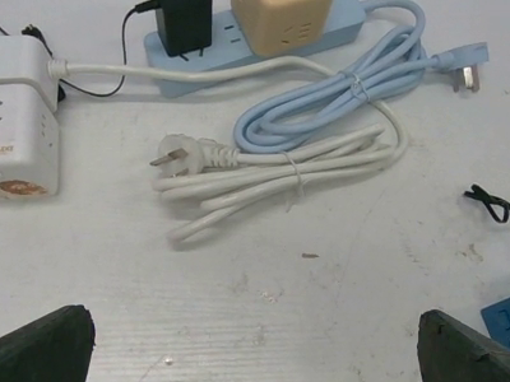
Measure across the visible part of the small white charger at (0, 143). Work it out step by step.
True span ≈ 7.2 cm
Edges: (0, 85), (0, 198)
Span in pixels = 198 - 85 = 113 px
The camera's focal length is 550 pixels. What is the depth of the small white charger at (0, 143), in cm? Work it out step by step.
Distance from the camera = focal length · true span / span in pixels = 550 · 7.2 / 113 = 35.0 cm
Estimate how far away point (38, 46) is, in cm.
36.1
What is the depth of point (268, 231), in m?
0.403
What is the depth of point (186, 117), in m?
0.421
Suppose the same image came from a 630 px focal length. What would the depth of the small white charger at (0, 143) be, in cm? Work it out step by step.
Distance from the camera = focal length · true span / span in pixels = 630 · 7.2 / 113 = 40.1 cm
